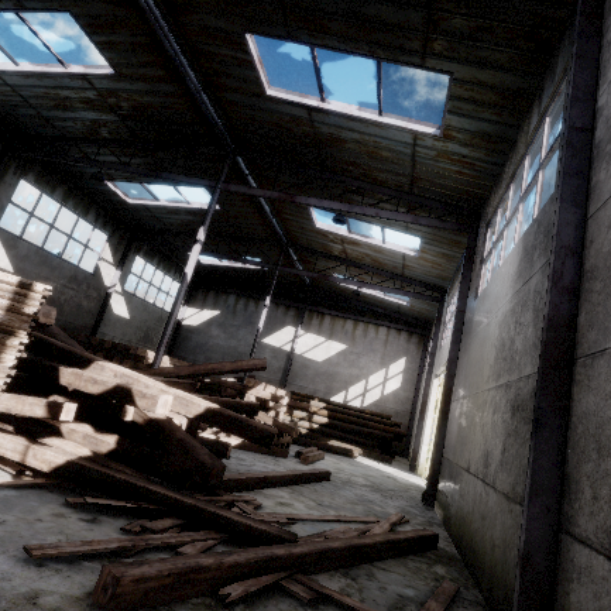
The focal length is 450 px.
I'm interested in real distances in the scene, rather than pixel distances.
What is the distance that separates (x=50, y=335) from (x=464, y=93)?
8.95m

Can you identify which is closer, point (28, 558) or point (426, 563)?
point (28, 558)

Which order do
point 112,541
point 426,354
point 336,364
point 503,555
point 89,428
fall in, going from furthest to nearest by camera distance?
point 336,364 > point 426,354 > point 89,428 > point 503,555 > point 112,541

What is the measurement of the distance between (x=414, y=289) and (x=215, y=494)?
49.3ft

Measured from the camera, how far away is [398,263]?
1916cm

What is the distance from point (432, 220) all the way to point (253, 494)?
8.63 m

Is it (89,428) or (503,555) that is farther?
(89,428)

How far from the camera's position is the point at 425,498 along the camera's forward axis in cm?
1102

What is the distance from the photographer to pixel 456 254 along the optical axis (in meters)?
16.0

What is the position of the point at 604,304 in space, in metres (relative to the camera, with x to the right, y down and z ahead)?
(2.33, -0.02, 3.34)

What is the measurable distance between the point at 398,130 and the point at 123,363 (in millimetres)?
11304

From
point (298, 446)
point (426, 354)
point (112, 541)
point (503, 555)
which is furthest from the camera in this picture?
point (426, 354)

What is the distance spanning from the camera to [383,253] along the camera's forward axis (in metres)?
18.7

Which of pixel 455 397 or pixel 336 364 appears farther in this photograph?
pixel 336 364

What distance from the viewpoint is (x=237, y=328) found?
1174 inches

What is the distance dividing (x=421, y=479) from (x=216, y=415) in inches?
483

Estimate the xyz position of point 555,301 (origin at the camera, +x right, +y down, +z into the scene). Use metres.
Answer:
(2.27, -0.04, 3.93)

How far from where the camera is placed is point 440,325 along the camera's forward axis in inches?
777

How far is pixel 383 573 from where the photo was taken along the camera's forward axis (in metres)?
5.44

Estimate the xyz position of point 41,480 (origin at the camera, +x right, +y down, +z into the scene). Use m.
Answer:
(-3.08, 2.03, 5.78)

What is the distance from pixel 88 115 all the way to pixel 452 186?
1124cm

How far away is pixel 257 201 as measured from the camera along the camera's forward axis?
17563 mm

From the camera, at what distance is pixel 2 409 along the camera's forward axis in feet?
20.5
